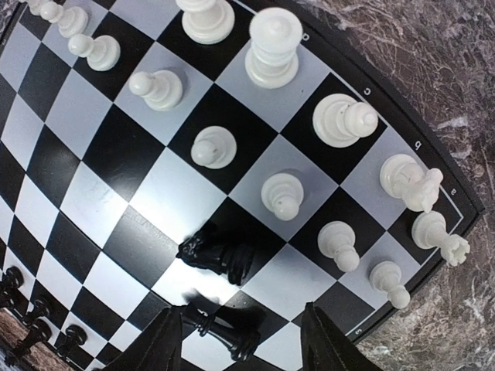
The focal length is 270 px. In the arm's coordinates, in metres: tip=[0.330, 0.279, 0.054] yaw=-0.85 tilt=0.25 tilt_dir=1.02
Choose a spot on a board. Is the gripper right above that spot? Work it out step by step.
Board: pixel (104, 191)
Going straight down, the gripper lands at: (244, 290)
Gap right in the picture ≈ -0.065 m
Gap up in the picture ≈ 0.045 m
Picture right, in the arm's axes = (cos(yaw), sin(yaw)) = (cos(-0.85), sin(-0.85)) = (0.660, -0.751)
Picture up, in the arm's axes = (-sin(yaw), cos(yaw)) = (0.751, 0.660)
Move = gap right * picture right + gap up * picture up = -0.065 * (0.660, -0.751) + 0.045 * (0.751, 0.660) = (-0.009, 0.079) m
New position = tip + move = (0.330, 0.279) + (-0.009, 0.079) = (0.321, 0.358) m
Length of the move = sqrt((-0.009)^2 + 0.079^2) = 0.080 m
Lined up (within 0.02 m)? 0.080 >= 0.02, so no
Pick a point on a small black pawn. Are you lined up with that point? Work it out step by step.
Small black pawn: pixel (76, 336)
Going straight down, the gripper lands at: (244, 290)
Gap right in the picture ≈ -0.110 m
Gap up in the picture ≈ -0.052 m
Picture right, in the arm's axes = (cos(yaw), sin(yaw)) = (cos(-0.85), sin(-0.85)) = (0.660, -0.751)
Picture up, in the arm's axes = (-sin(yaw), cos(yaw)) = (0.751, 0.660)
Move = gap right * picture right + gap up * picture up = -0.110 * (0.660, -0.751) + (-0.052) * (0.751, 0.660) = (-0.112, 0.048) m
New position = tip + move = (0.330, 0.279) + (-0.112, 0.048) = (0.218, 0.327) m
Length of the move = sqrt((-0.112)^2 + 0.048^2) = 0.122 m
Lined up (within 0.02 m)? 0.122 >= 0.02, so no
